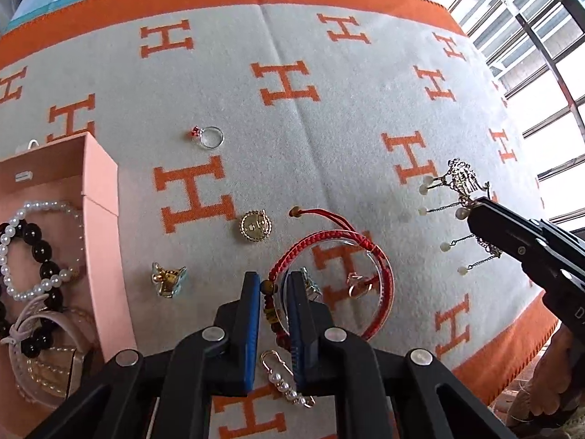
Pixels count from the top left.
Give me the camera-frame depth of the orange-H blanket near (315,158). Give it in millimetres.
About 191 millimetres
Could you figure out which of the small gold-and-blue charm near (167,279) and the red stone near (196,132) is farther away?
The red stone
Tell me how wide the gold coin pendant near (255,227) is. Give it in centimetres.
About 2.0 centimetres
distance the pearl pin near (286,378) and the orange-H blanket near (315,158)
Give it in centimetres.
About 14.9 centimetres
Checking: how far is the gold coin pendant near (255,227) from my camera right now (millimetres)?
About 171 millimetres
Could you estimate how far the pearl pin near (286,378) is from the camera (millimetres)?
About 153 millimetres
